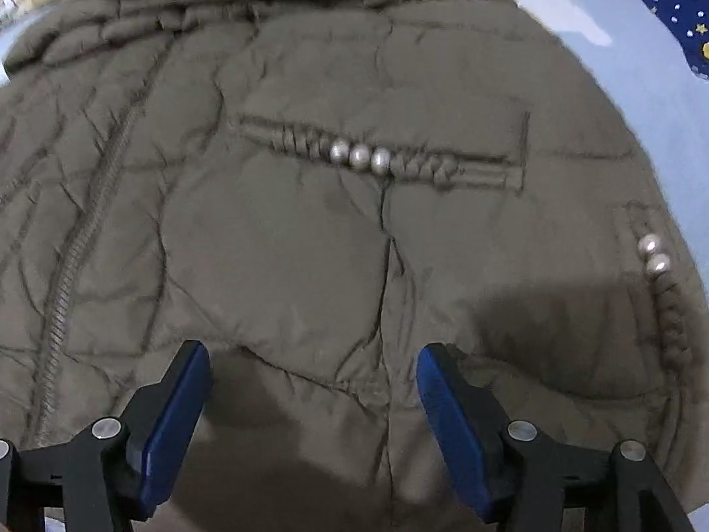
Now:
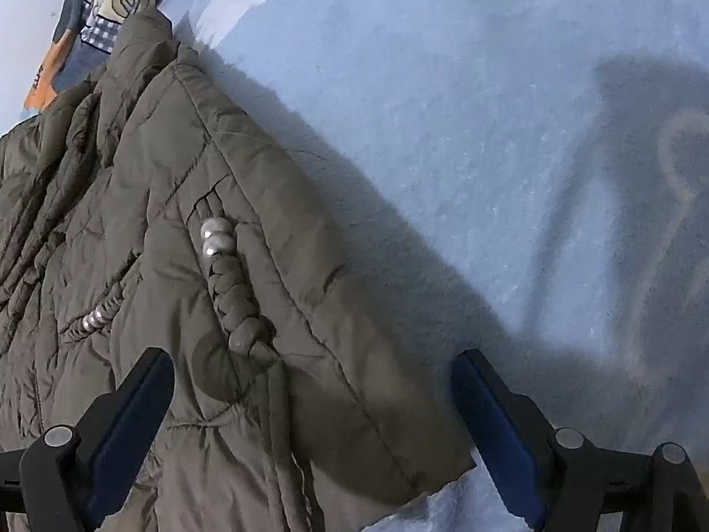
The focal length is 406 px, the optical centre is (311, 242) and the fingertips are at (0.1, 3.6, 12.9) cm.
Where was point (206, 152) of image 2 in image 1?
[633, 162]
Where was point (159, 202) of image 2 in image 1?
[556, 145]
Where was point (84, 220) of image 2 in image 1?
[341, 36]
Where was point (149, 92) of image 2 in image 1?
[497, 12]
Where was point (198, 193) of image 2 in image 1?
[628, 192]
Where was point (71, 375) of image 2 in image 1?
[256, 188]
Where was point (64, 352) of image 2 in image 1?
[243, 147]
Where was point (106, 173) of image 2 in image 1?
[377, 17]
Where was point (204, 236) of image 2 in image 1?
[652, 247]
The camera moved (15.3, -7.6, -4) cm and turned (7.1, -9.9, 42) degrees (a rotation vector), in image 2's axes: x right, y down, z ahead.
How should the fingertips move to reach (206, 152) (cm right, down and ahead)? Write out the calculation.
Same point in image 1: (633, 162)
Lens distortion: too large to triangulate
Depth by eye ≈ 16.6 cm
Right of the camera ≈ -4.5 cm
Down from the camera ≈ -3.8 cm
Offset = (right, down, depth) - fingertips = (-4.5, -3.8, 16.6) - (0.1, 3.6, 12.9) = (-4.6, -7.4, 3.7) cm
Between the fingers? no
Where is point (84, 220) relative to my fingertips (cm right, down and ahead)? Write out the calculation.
Same point in image 1: (341, 36)
Lens distortion: too large to triangulate
Depth by eye ≈ 28.5 cm
Right of the camera ≈ -18.0 cm
Down from the camera ≈ -1.7 cm
Offset = (right, down, depth) - fingertips = (-18.0, -1.7, 28.5) - (0.1, 3.6, 12.9) = (-18.1, -5.3, 15.6) cm
Between the fingers? no
